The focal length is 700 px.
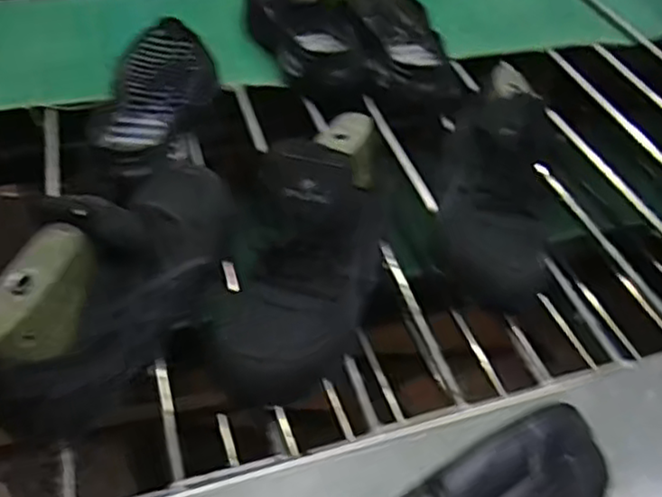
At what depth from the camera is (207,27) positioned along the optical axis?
93.0 centimetres

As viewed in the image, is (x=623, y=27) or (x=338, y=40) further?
(x=623, y=27)

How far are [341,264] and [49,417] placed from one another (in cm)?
22.7

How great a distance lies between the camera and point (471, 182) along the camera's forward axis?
611 mm

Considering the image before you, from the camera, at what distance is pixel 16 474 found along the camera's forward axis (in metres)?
0.743

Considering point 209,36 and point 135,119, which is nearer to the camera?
point 135,119

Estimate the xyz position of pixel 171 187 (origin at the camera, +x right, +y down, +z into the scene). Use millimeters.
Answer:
(-136, -52, 605)

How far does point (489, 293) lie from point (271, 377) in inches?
7.68

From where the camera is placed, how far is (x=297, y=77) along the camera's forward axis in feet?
2.736

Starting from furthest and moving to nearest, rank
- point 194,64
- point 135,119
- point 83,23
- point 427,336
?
1. point 83,23
2. point 194,64
3. point 135,119
4. point 427,336

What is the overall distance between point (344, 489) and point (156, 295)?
0.674ft

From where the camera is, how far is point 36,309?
449mm

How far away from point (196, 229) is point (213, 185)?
0.168 ft

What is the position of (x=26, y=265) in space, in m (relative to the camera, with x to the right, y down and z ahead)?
(-0.195, 0.011, 0.457)

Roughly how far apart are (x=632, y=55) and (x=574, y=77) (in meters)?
0.146

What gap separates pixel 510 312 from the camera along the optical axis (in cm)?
57.3

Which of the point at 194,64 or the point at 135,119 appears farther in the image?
the point at 194,64

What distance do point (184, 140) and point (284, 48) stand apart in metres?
0.193

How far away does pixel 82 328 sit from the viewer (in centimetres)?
48.3

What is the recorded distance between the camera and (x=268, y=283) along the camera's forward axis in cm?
51.0

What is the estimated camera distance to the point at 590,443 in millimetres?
377

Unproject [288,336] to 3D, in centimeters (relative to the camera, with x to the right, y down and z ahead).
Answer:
(-3.1, 6.4, 50.9)

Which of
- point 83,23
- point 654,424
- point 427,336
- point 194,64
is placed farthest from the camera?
point 83,23
